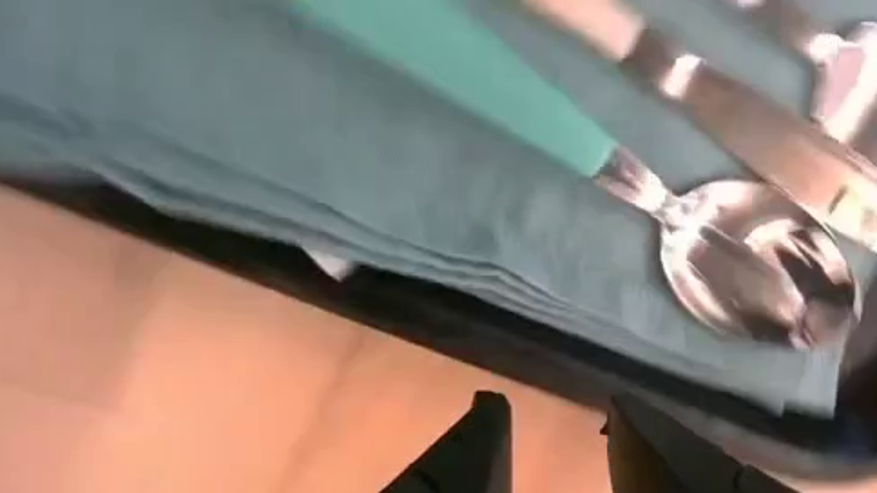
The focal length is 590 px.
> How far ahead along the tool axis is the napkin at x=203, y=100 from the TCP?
0.023 m.
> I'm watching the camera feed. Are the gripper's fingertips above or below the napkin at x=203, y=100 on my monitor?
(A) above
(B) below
(B)
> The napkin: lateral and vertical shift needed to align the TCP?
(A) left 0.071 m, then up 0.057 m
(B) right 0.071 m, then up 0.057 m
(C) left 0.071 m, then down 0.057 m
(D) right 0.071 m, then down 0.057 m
(A)
